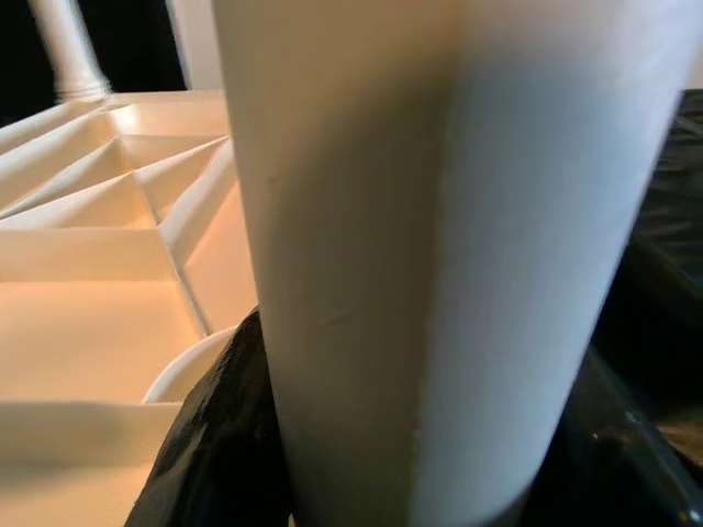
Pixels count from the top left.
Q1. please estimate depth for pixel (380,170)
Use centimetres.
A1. 5

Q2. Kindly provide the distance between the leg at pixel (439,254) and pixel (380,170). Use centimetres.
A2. 1

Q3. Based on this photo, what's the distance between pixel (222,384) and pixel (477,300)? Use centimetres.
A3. 4

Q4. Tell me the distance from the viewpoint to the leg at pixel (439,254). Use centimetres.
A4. 5

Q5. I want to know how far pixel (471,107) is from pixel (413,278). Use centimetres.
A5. 2

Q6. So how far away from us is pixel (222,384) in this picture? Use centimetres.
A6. 6

